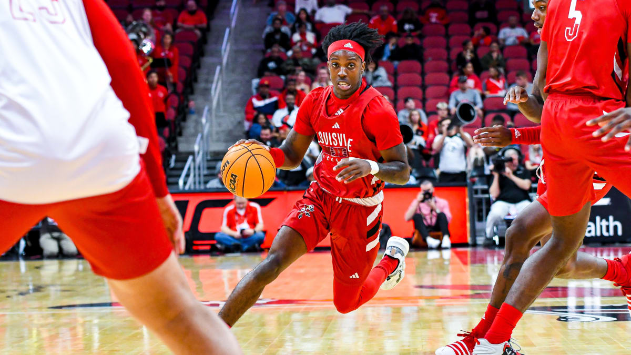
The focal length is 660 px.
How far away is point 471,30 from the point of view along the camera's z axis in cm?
1645

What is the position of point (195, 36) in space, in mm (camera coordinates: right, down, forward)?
(-3039, -3579, 16797)

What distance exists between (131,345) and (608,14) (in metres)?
3.66

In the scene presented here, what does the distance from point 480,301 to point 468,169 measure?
20.2 feet

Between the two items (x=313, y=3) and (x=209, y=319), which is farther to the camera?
(x=313, y=3)

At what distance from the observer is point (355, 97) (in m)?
4.48

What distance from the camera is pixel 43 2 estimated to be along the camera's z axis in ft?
5.99

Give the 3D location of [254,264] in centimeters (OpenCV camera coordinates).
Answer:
(-88, 126, 954)

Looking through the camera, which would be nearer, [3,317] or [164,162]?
[3,317]

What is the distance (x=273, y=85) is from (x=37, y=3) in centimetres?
1309

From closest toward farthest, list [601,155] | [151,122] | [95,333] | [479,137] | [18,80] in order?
[18,80] < [151,122] < [601,155] < [479,137] < [95,333]

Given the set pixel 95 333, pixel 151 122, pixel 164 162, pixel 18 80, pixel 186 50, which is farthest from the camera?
pixel 186 50

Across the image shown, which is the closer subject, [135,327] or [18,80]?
[18,80]

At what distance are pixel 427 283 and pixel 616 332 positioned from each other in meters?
2.76

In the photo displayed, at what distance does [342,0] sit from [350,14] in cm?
81

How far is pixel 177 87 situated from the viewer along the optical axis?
15531 millimetres

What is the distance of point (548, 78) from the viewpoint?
358 centimetres

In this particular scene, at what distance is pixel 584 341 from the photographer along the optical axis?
4418 mm

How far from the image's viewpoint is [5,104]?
5.68ft

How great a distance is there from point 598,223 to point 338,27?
307 inches

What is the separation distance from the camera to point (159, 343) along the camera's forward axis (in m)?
4.69

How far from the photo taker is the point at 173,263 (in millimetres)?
2000

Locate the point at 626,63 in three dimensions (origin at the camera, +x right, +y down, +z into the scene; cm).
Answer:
(159, -58, 339)
